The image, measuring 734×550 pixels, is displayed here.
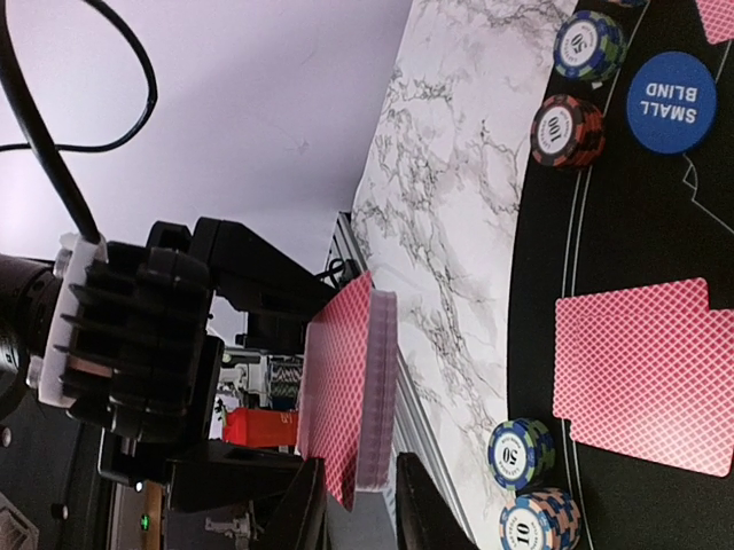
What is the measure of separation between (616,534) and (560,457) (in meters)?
0.05

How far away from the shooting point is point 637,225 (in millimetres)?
147

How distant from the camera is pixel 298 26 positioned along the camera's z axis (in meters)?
0.46

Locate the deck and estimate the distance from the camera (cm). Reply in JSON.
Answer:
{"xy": [349, 390], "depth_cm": 10.9}

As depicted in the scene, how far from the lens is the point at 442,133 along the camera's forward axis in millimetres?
335

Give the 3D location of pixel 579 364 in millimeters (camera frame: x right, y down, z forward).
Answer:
(110, 46, 171)

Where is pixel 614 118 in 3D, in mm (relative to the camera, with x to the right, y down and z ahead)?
(127, -76, 158)

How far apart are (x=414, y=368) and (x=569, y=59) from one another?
0.909 feet

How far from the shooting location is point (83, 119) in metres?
0.47

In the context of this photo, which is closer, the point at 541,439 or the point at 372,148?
the point at 541,439

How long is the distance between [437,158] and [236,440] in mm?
685

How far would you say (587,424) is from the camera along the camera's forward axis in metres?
0.16

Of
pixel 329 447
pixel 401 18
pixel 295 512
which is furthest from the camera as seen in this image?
pixel 401 18

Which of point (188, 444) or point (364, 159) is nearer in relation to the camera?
point (188, 444)

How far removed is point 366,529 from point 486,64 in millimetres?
501

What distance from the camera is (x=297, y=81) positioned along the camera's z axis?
507 millimetres

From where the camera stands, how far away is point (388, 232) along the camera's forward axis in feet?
1.44

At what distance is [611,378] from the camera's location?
151 mm
